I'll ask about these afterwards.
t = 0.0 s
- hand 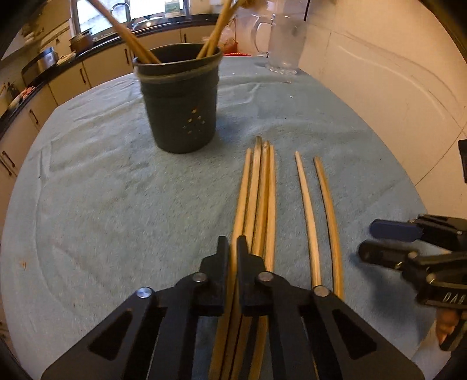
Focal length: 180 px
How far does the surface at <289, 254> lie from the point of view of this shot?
5.2 inches
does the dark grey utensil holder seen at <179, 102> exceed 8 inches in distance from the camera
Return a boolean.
False
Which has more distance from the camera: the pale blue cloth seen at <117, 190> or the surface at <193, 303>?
The pale blue cloth seen at <117, 190>
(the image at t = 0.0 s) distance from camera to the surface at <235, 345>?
3.6 inches
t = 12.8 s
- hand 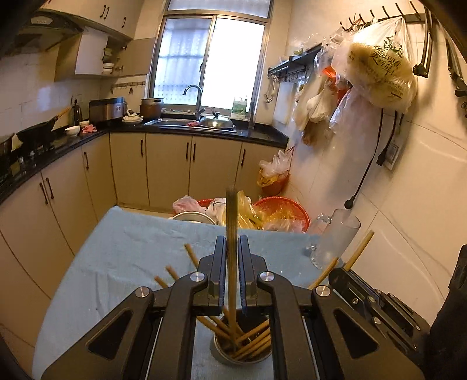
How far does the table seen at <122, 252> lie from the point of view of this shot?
13.5 inches
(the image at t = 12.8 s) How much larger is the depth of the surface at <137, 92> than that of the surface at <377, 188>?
39.3 inches
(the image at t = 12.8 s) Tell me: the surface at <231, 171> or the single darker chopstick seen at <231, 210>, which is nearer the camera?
The single darker chopstick seen at <231, 210>
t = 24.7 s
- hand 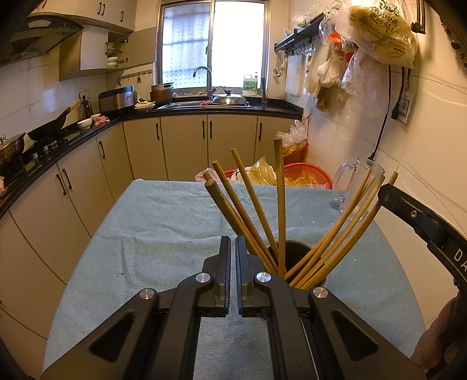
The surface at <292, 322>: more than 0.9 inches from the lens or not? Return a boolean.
True
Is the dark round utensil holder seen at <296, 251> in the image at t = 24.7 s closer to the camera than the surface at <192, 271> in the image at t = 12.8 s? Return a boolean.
True
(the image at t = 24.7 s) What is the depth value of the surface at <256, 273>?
3.3 inches
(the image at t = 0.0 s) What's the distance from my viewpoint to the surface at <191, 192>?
6.2 inches
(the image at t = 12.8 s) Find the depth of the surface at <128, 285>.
11.0 inches
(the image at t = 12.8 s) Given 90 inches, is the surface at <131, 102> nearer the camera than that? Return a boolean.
True
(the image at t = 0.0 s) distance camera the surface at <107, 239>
5.0 inches
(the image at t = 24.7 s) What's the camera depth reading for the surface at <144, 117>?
47.4 inches
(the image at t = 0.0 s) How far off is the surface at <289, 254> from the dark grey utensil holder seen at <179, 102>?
6.0 inches
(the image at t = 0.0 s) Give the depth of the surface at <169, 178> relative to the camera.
6.4 inches
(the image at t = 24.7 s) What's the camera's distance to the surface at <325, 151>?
35.8 inches
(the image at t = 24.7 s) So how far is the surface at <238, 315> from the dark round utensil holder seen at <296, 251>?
4.9 inches
